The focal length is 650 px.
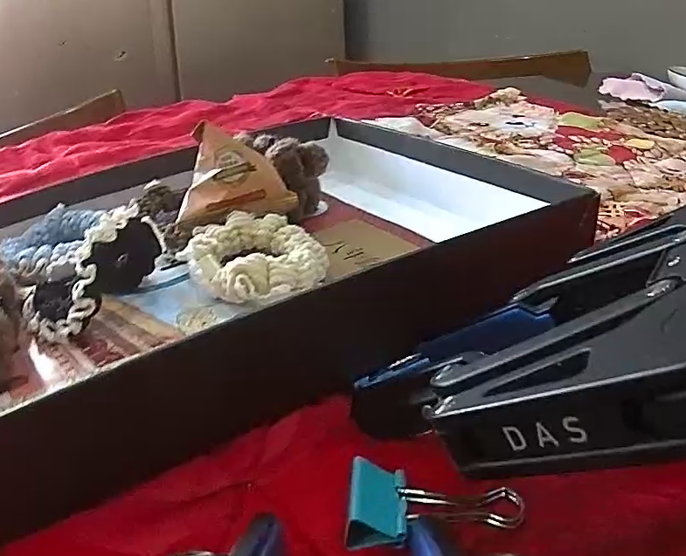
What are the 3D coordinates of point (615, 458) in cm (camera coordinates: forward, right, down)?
(11.6, 5.4, 3.4)

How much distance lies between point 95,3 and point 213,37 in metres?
0.303

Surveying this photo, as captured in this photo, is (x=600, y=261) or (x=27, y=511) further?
(x=600, y=261)

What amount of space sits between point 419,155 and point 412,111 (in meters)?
0.234

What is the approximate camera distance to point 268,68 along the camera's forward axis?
5.175 ft

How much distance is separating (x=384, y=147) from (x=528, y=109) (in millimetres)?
269

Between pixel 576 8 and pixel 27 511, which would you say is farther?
pixel 576 8

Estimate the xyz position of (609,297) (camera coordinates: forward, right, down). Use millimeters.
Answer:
(194, 84, 4)

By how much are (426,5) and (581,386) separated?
1.534 meters

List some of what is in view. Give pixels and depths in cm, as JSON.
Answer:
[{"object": "black box", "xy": [205, 422], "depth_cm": 19.4}, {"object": "red cloth", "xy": [273, 483], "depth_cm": 18.8}, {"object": "teal binder clip", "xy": [377, 512], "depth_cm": 16.6}]

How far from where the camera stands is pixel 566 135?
537mm

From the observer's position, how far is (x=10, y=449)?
0.156 meters

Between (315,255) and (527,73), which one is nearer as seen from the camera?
(315,255)

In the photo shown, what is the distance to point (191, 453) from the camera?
0.194 meters

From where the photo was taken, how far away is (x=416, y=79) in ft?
2.450

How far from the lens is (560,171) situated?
454 mm

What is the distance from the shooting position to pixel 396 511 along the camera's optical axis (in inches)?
6.63

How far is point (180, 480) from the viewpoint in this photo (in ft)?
0.614
